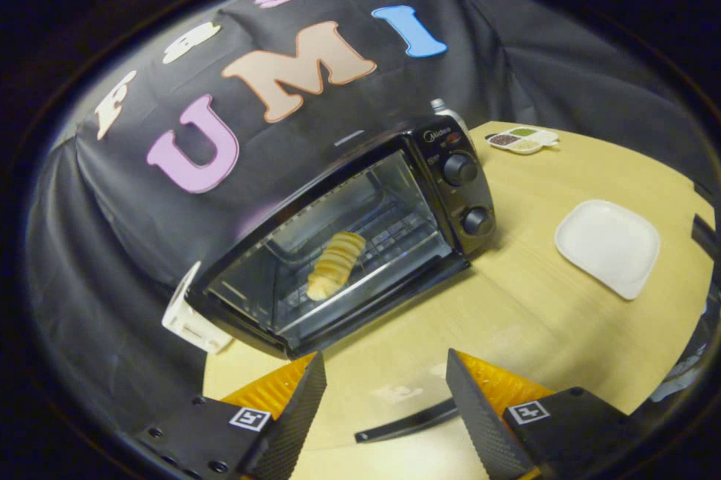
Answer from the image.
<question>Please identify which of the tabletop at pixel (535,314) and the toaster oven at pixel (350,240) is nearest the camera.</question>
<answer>Pretty sure it's the tabletop.</answer>
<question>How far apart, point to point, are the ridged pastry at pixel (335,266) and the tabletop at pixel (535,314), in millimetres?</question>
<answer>Approximately 224 millimeters.</answer>
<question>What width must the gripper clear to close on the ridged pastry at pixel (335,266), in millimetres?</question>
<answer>It's about 41 millimeters across.</answer>
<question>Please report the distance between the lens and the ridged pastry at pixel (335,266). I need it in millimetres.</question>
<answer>It's roughly 257 millimeters from the lens.</answer>
